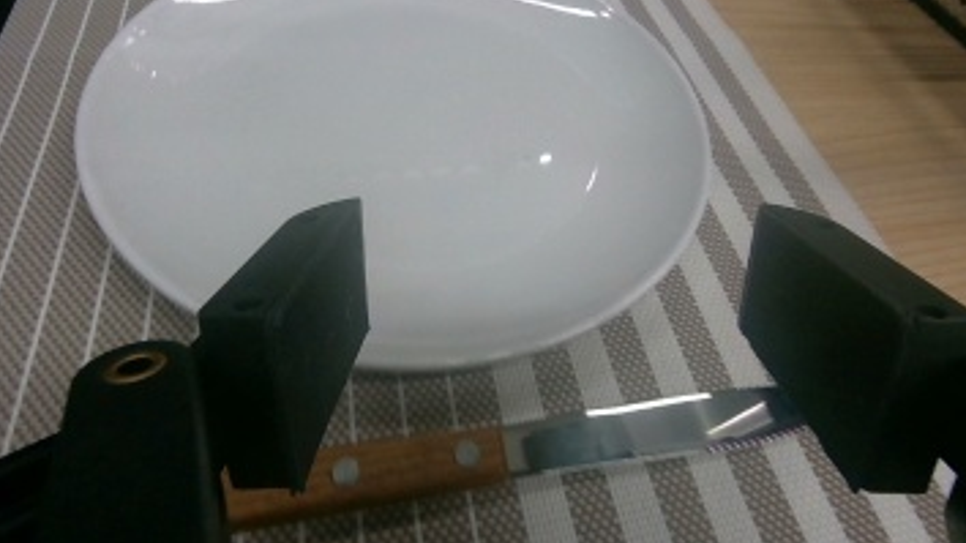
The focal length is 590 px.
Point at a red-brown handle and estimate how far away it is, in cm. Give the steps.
Position in the image: (380, 473)
Endpoints: (359, 444), (371, 506)
Span in pixels = √((371 - 359)² + (506 - 444)²) = 63 px
Actual span ≈ 1.3 cm
Depth = focal length · actual span / span in pixels = 590 · 1.3 / 63 = 12.2 cm
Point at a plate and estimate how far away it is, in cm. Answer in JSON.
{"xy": [399, 72], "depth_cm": 22.8}
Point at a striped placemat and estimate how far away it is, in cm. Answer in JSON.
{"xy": [36, 298], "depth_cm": 15.5}
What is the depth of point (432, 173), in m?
0.198
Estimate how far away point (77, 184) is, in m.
0.181
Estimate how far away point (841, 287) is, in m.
0.078
